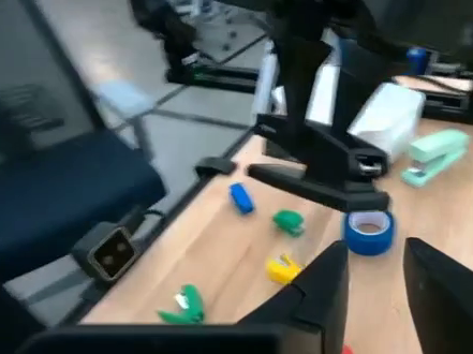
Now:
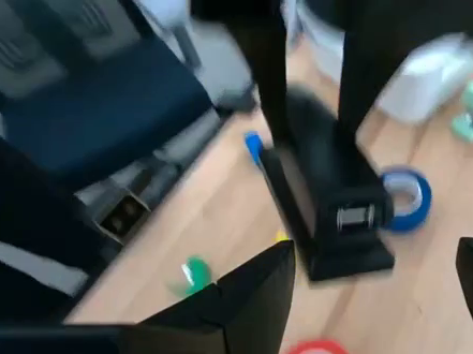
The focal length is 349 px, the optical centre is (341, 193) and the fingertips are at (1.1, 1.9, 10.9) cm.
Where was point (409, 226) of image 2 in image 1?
[381, 245]
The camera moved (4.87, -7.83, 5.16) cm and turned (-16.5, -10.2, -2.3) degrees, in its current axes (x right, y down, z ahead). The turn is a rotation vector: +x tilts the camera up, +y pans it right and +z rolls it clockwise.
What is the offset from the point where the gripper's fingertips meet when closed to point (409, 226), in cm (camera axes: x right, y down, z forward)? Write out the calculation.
Match in image 1: (381, 245)
Lens distortion: small
Without the rotation = (381, 245) rotated by (16.5, 10.2, 2.3) degrees = (446, 147)
Parallax in y = 147 - 226 = -79 px
Pixels from centre = 147 - 193 = -46 px
Depth = (focal length · move down - pixels from centre · move ahead) / parallax = (349 · (-7.83) - (-46) · 5.16) / (-79) = (-2732.67 - (-237.36)) / (-79) = -2495.31 / (-79) = 31.6 cm
Right of the camera = (x - centre x) · depth / focal length = (409 - 341) · 31.6 / 349 = 6.2 cm
Down from the camera = (y - centre y) · depth / focal length = (226 - 193) · 31.6 / 349 = 3.0 cm
Offset = (right, down, depth) - fingertips = (6.2, 3.0, 31.6) - (1.1, 1.9, 10.9) = (5.1, 1.1, 20.7) cm
Would the fingertips close on that exact spot? no
